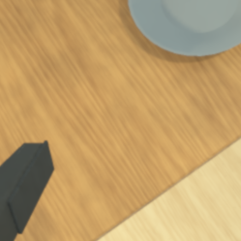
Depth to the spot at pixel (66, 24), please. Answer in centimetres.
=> 40.4
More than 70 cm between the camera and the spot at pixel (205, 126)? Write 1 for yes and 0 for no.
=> 0
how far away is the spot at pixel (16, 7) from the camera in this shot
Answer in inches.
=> 16.8
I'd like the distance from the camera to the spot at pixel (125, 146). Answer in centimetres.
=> 35.4
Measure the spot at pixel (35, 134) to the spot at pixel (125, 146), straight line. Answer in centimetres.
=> 10.3
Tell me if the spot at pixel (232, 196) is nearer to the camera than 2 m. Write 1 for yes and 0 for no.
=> 1
